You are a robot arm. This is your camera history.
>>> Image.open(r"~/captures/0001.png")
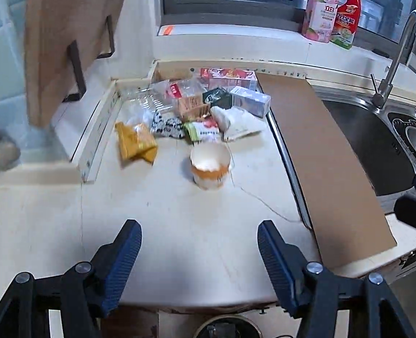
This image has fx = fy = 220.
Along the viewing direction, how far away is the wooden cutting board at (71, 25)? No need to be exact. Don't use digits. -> Seventeen centimetres
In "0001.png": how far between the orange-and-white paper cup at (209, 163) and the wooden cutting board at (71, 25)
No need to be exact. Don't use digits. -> Twenty-seven centimetres
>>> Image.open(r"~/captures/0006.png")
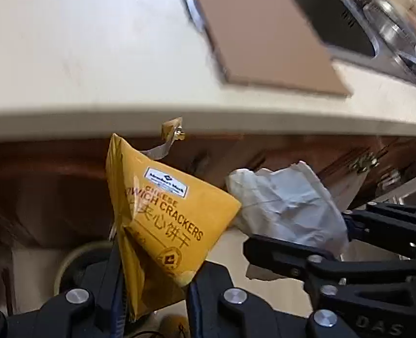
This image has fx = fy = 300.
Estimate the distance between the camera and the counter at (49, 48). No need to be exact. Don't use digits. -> Twenty centimetres
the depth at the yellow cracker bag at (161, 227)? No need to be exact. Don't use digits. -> Eight centimetres
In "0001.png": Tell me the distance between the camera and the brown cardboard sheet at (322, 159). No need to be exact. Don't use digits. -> Thirty-eight centimetres
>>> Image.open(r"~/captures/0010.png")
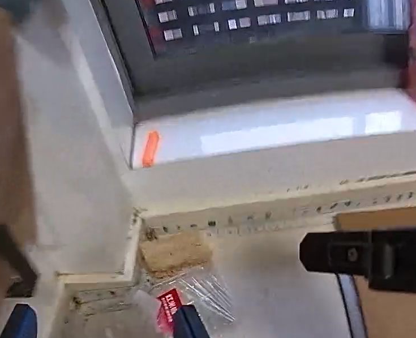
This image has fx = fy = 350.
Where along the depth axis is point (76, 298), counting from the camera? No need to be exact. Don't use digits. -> Thirty-seven centimetres
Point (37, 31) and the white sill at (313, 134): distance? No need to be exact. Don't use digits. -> Thirty-two centimetres
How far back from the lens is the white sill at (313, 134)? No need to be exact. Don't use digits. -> Forty-one centimetres
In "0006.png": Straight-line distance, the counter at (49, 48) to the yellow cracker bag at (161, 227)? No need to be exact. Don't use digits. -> Twenty centimetres
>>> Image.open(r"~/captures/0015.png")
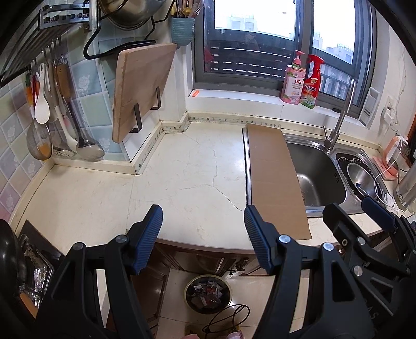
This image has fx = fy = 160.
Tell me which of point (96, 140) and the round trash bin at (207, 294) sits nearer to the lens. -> Point (96, 140)
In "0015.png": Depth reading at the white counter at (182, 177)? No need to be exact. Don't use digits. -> Forty-seven centimetres
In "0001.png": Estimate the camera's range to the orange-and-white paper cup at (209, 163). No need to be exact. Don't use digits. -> Thirty-five centimetres
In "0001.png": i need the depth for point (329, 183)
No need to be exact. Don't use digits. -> Thirty-five centimetres
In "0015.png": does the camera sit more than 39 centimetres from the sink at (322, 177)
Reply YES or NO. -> YES
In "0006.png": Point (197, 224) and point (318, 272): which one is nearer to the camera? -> Point (197, 224)
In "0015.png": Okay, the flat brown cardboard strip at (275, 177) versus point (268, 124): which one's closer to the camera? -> The flat brown cardboard strip at (275, 177)
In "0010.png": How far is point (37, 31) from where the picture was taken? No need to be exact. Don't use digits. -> Twenty-seven centimetres
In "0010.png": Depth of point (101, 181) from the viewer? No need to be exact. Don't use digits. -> Thirty-seven centimetres
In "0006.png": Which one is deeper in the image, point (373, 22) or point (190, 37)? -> Point (373, 22)
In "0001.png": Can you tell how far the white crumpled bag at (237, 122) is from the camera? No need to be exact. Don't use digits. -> Thirty-nine centimetres
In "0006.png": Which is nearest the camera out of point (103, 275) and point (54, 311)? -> Point (54, 311)
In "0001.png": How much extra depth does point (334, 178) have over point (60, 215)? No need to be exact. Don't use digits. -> Six centimetres
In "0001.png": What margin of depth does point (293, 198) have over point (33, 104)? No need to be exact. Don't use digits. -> Seventeen centimetres
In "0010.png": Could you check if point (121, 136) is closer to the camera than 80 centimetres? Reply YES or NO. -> YES
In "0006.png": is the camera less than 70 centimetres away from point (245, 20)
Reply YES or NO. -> YES
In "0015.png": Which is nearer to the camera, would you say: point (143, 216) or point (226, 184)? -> Point (143, 216)
